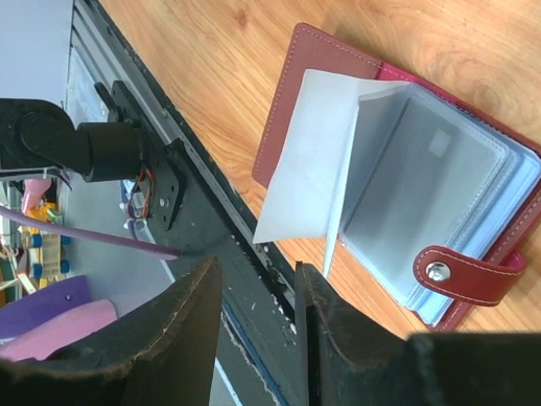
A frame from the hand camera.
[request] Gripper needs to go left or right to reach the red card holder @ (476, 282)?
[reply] The lateral correction needed for the red card holder @ (476, 282) is to the right.
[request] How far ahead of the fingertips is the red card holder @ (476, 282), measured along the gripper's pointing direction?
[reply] The approach depth from the fingertips to the red card holder @ (476, 282) is about 1.4 centimeters.
